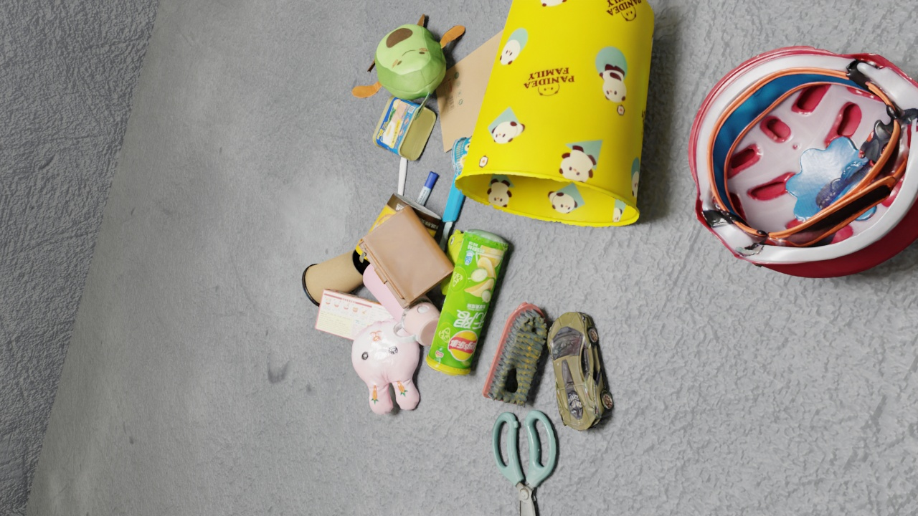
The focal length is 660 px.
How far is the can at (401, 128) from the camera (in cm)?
118.3
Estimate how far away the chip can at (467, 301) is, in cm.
100.4
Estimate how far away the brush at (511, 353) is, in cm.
93.3
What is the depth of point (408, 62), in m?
1.11
